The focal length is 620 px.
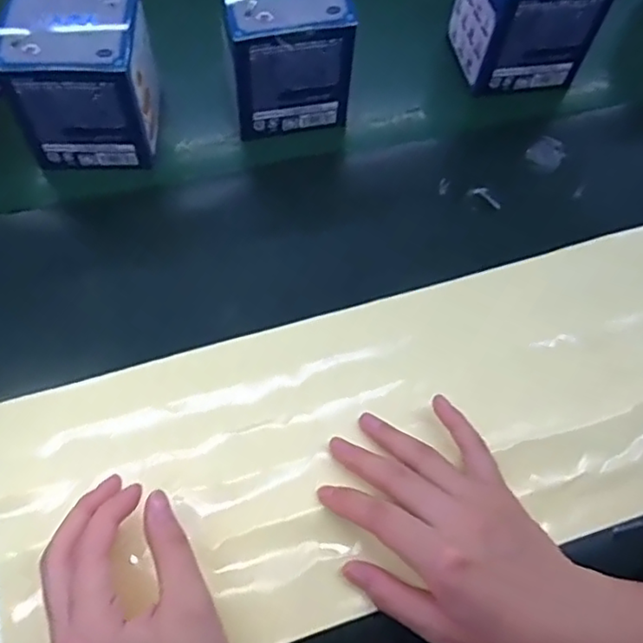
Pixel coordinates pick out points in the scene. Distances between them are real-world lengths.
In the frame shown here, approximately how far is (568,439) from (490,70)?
282mm

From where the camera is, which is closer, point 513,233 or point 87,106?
point 87,106

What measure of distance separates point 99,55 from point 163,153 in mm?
98

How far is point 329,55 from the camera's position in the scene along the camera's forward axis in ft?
1.330

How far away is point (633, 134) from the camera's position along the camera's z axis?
512 millimetres

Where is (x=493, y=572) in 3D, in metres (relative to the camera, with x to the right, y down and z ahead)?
(0.078, 0.114, 0.296)

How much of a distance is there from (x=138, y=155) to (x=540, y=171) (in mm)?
292

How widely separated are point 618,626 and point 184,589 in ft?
0.666

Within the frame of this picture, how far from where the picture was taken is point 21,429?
1.163 ft

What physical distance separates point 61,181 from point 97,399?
7.03 inches

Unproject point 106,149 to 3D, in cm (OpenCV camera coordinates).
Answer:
(-15.1, -12.0, 42.3)

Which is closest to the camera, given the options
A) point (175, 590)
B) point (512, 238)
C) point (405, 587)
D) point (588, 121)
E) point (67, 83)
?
point (175, 590)

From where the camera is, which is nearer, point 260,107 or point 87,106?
point 87,106

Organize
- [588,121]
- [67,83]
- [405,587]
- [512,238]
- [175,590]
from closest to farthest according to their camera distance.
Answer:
1. [175,590]
2. [405,587]
3. [67,83]
4. [512,238]
5. [588,121]

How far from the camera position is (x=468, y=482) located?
1.090 ft

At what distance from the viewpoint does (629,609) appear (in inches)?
12.46

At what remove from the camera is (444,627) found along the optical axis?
30.5 cm

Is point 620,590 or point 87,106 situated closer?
point 620,590

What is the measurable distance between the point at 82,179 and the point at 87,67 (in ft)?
0.347

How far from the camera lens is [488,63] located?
0.469 m

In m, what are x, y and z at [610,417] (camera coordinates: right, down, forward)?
(0.167, 0.055, 0.372)

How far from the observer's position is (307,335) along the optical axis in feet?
1.291

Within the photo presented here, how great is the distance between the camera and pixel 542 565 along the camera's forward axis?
1.029ft
